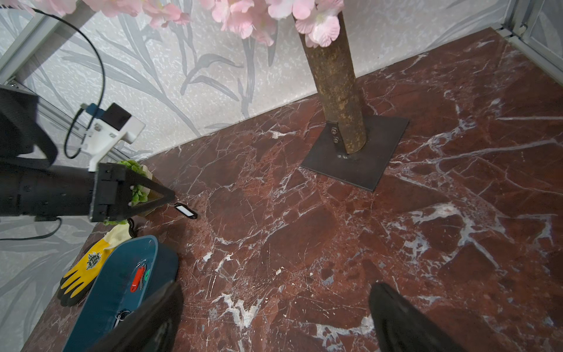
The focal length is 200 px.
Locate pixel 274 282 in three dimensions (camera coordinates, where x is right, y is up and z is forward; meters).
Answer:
(-0.001, -0.150, 0.301)

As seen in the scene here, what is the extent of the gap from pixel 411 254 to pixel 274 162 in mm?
287

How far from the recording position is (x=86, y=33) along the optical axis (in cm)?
48.3

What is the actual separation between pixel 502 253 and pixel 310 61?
0.962ft

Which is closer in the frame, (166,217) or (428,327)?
(428,327)

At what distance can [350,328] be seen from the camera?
23.3cm

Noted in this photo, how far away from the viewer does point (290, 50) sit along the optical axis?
47.1 cm

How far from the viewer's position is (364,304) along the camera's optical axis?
239 millimetres

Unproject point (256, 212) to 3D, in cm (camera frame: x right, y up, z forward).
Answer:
(-3.7, -6.4, 38.9)

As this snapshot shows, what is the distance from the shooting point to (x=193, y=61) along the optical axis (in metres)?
0.513

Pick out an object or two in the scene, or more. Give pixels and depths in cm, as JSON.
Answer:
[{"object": "yellow-and-black glove", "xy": [82, 268], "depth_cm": 51.3}]

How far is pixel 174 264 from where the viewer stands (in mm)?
390

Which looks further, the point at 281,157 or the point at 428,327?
the point at 281,157

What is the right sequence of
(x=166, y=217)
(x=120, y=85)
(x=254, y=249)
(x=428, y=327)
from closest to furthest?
(x=428, y=327) < (x=254, y=249) < (x=166, y=217) < (x=120, y=85)

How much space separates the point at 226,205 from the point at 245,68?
33.3cm

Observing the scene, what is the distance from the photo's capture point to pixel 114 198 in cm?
24.0

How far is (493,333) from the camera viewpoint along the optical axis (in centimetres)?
18.6

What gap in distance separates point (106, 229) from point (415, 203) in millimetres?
808
